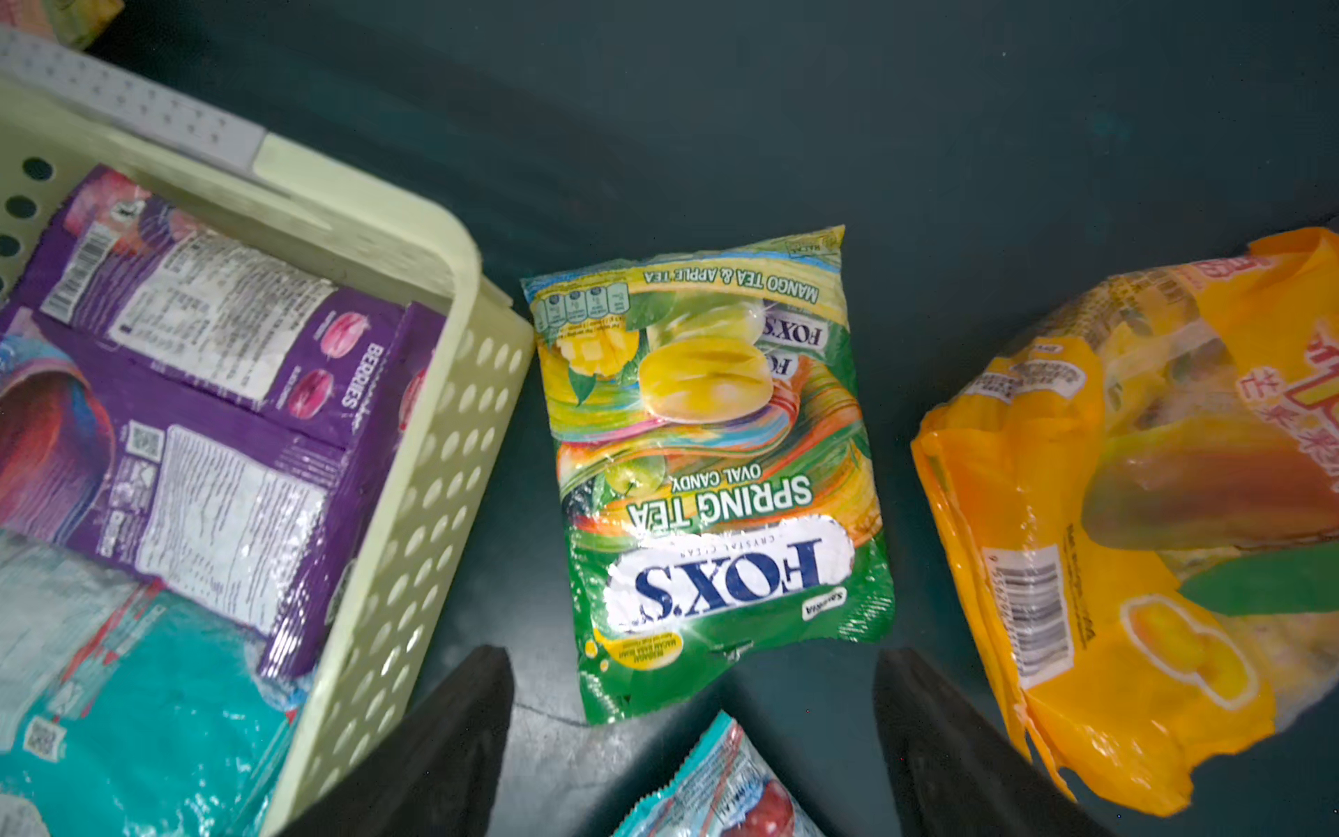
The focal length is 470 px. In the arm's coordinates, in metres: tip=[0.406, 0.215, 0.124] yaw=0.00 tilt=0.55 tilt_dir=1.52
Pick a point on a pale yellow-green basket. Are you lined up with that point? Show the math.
Pale yellow-green basket: at (383, 239)
Going straight down, the gripper lands at: (680, 564)
Error right in the image ≈ -0.084 m
Error up in the image ≈ 0.097 m
Image right, in the arm's axes = (cos(yaw), sin(yaw)) = (cos(0.00), sin(0.00)) = (1.000, 0.000)
Image up, in the arm's axes = (-sin(yaw), cos(yaw)) = (0.000, 1.000)
Move = error right * image right + error up * image up = -0.084 * (1.000, 0.000) + 0.097 * (0.000, 1.000) = (-0.084, 0.097) m
Target = tip + move = (0.406, 0.215) + (-0.084, 0.097) = (0.322, 0.312) m
Distance to move = sqrt((-0.084)^2 + 0.097^2) = 0.128 m
Lined up (within 0.02 m)? 0.128 >= 0.02, so no
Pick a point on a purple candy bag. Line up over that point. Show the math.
Purple candy bag: at (248, 329)
Going straight down, the gripper lands at: (680, 564)
Error right in the image ≈ -0.154 m
Error up in the image ≈ 0.082 m
Image right, in the arm's axes = (cos(yaw), sin(yaw)) = (cos(0.00), sin(0.00)) = (1.000, 0.000)
Image up, in the arm's axes = (-sin(yaw), cos(yaw)) = (0.000, 1.000)
Move = error right * image right + error up * image up = -0.154 * (1.000, 0.000) + 0.082 * (0.000, 1.000) = (-0.154, 0.082) m
Target = tip + move = (0.406, 0.215) + (-0.154, 0.082) = (0.252, 0.297) m
Distance to move = sqrt((-0.154)^2 + 0.082^2) = 0.174 m
Lined up before moving (within 0.02 m)? 0.174 >= 0.02, so no
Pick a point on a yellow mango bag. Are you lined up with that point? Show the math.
Yellow mango bag: at (1127, 469)
Going straight down, the gripper lands at: (680, 564)
Error right in the image ≈ 0.157 m
Error up in the image ≈ 0.037 m
Image right, in the arm's axes = (cos(yaw), sin(yaw)) = (cos(0.00), sin(0.00)) = (1.000, 0.000)
Image up, in the arm's axes = (-sin(yaw), cos(yaw)) = (0.000, 1.000)
Move = error right * image right + error up * image up = 0.157 * (1.000, 0.000) + 0.037 * (0.000, 1.000) = (0.157, 0.037) m
Target = tip + move = (0.406, 0.215) + (0.157, 0.037) = (0.563, 0.252) m
Distance to move = sqrt(0.157^2 + 0.037^2) = 0.161 m
Lined up (within 0.02 m)? 0.161 >= 0.02, so no
